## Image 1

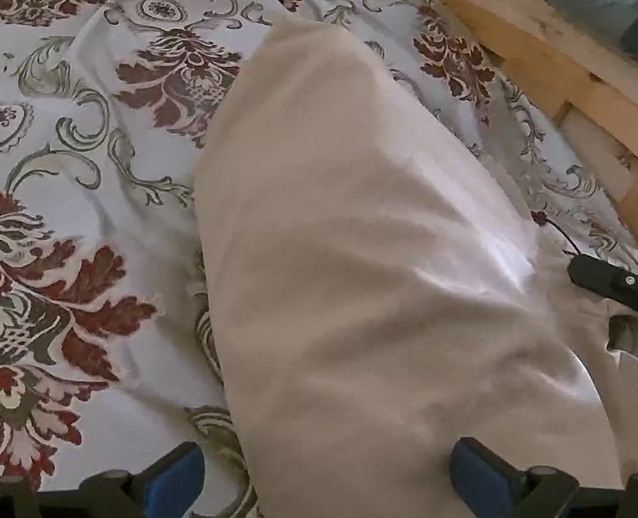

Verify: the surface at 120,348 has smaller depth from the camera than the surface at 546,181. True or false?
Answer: true
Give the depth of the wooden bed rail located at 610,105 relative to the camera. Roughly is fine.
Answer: approximately 51 centimeters
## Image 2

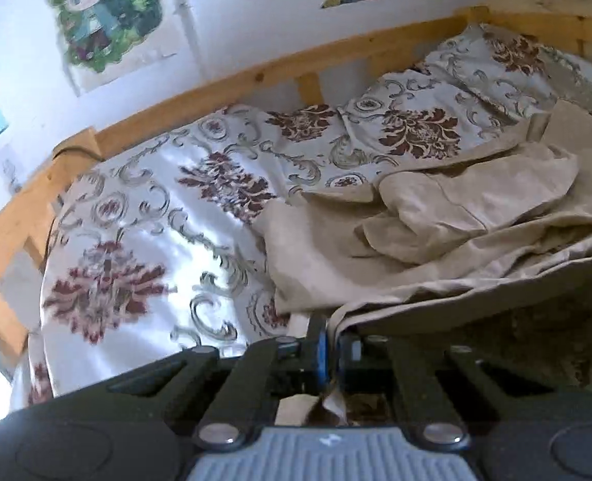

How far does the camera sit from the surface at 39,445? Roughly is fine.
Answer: approximately 5 centimeters
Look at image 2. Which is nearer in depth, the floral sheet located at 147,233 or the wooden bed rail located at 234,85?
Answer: the floral sheet
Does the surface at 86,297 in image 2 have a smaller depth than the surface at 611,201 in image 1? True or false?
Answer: true
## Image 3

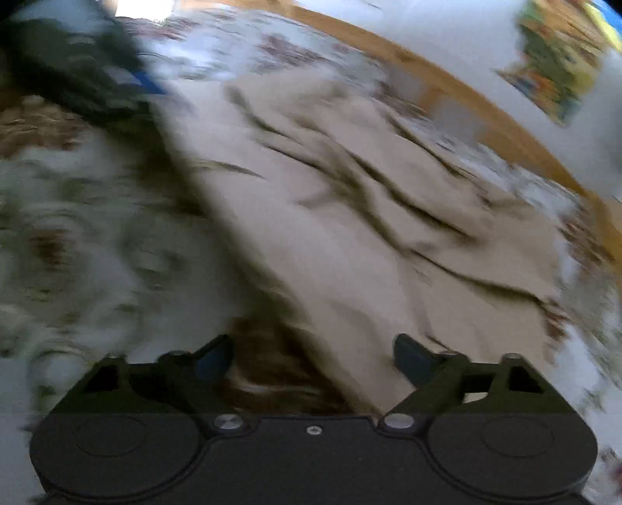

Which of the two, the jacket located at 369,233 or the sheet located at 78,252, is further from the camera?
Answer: the jacket
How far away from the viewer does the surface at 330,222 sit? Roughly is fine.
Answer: approximately 26 centimeters
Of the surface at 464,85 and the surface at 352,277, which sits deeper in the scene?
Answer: the surface at 464,85
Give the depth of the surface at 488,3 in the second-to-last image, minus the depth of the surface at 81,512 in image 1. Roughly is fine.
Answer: 74 centimeters
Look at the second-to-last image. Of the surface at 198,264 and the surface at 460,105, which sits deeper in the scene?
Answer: the surface at 460,105
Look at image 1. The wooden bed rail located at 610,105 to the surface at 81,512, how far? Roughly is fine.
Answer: approximately 66 centimeters
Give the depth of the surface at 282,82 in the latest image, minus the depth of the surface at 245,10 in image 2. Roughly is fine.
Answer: -34 centimeters
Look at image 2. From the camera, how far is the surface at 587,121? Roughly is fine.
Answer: approximately 46 centimeters
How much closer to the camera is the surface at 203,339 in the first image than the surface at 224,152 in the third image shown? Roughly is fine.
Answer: 4 centimeters
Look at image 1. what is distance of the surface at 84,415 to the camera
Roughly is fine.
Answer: approximately 17 centimeters
